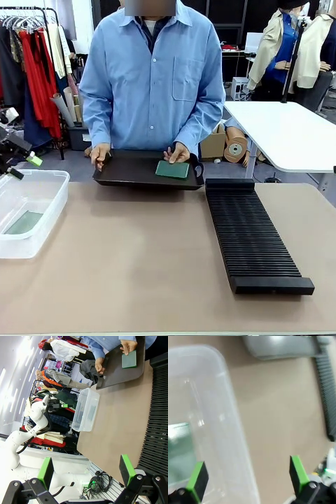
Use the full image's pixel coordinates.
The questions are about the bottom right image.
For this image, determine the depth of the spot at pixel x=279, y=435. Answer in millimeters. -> 450 millimeters
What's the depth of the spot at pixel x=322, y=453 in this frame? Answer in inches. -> 25 inches
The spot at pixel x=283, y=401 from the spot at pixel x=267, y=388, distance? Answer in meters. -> 0.08 meters
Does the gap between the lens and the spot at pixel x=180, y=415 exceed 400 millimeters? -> No
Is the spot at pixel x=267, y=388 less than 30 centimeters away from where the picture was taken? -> No
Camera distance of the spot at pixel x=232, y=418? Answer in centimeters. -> 25 centimeters
